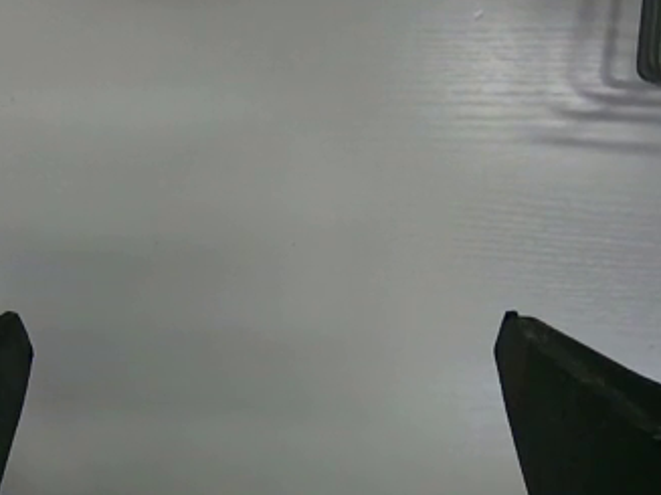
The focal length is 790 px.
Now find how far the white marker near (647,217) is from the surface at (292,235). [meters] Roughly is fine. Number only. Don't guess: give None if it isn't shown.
None
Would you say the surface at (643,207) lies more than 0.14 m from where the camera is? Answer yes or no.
yes
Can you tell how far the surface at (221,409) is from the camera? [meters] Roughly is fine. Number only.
0.35
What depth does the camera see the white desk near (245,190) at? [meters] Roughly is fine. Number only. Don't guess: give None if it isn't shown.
0.34
